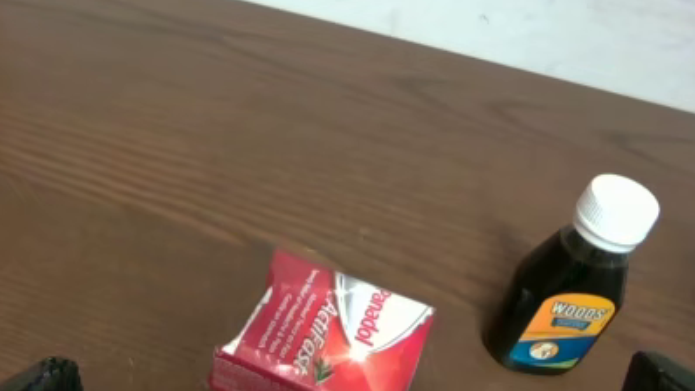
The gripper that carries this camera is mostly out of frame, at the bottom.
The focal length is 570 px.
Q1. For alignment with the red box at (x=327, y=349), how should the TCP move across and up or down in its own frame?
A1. 5 mm left; 101 mm down.

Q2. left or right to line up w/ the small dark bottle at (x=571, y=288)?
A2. Right.

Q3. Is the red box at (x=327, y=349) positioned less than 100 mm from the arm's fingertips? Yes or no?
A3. No.

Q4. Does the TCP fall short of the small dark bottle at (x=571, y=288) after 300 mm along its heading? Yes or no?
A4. No.

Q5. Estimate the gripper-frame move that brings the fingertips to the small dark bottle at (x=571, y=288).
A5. 106 mm right; 83 mm down; 139 mm forward.

